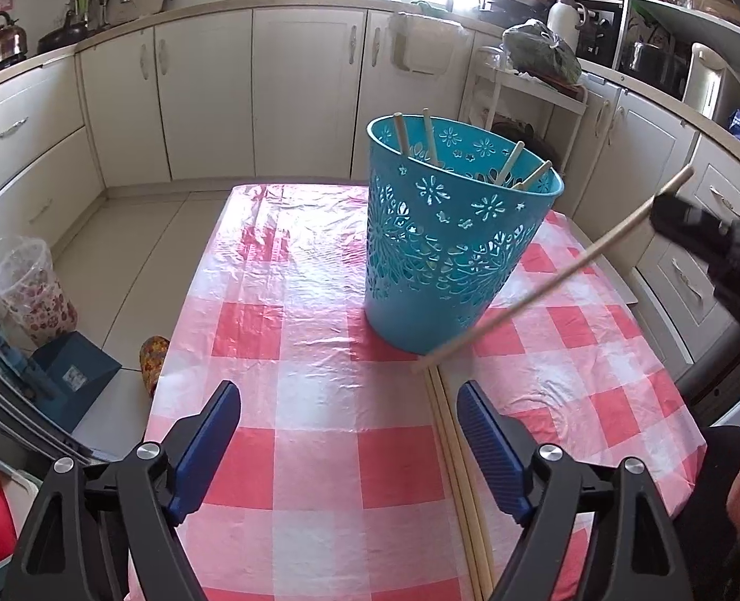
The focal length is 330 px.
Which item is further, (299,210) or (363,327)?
(299,210)

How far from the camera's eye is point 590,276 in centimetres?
38.1

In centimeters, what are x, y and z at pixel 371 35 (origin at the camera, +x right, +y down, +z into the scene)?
(2.2, -85.2, 79.8)

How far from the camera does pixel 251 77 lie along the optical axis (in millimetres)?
861

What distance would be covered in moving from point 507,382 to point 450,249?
14.3 centimetres

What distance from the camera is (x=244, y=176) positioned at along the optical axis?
114.7 cm

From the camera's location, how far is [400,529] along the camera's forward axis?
0.542 feet

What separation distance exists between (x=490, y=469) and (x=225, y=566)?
0.162 metres

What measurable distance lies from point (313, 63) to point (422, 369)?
105.0 cm

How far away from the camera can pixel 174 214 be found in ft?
3.488

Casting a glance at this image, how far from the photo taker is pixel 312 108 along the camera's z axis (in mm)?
979

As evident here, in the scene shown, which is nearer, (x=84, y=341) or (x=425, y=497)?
(x=425, y=497)

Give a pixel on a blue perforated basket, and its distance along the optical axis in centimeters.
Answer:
(450, 251), 18.1 centimeters

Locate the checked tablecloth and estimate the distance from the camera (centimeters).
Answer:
(296, 463), 18.7 centimeters

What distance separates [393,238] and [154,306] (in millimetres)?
845

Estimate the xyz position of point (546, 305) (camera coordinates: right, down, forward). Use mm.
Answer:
(198, 6, 329)

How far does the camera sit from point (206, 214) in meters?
1.084

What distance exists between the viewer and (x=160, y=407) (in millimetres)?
188

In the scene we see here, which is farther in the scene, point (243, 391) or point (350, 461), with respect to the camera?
point (243, 391)

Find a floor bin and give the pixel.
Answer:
(31, 293)
